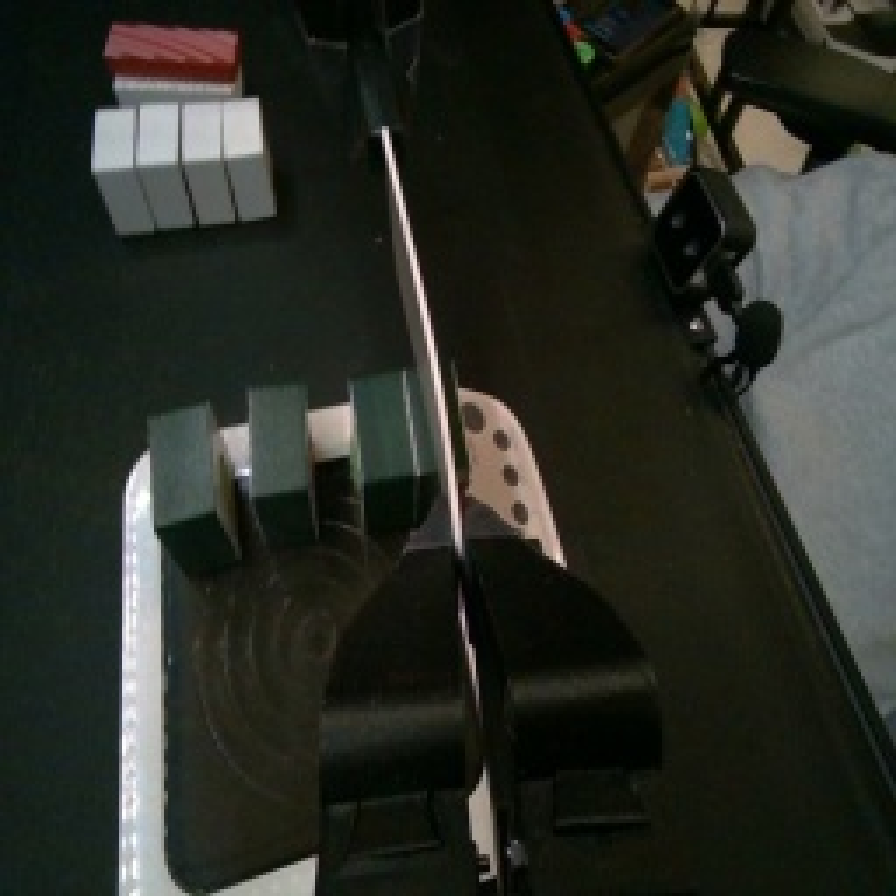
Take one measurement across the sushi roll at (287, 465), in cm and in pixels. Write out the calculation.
Physical size ≈ 2.1 cm
Edges: (251, 469), (311, 464)
Size in the image = sqrt((311 - 251)^2 + (469 - 464)^2) = 60 px
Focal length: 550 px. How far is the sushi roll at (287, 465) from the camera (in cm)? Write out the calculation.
Distance = focal length * physical size / size in the image = 550 * 2.1 / 60 = 19.2 cm
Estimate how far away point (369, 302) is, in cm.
31.4
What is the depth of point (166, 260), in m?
0.308
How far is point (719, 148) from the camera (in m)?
1.560
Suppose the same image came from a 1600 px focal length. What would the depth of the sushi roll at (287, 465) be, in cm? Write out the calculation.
Distance = focal length * physical size / size in the image = 1600 * 2.1 / 60 = 56.0 cm
